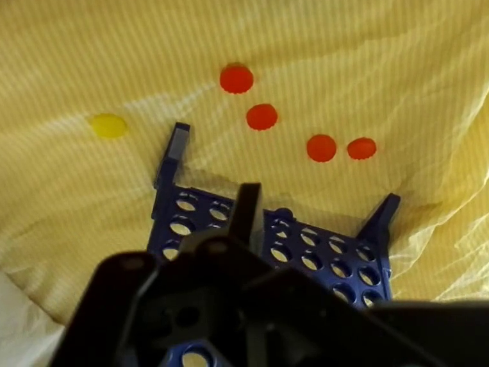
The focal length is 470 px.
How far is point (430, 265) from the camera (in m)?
0.583
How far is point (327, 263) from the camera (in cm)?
49.3
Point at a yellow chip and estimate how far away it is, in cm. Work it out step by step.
Pixel: (107, 124)
Edge pixels: (90, 126), (127, 126)
Span in the image = 127 − 90 = 37 px
Real span ≈ 3.6 cm
Distance = focal length × real span ÷ span in the image = 470 × 3.6 ÷ 37 = 45.7 cm
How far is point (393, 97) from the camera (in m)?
0.482
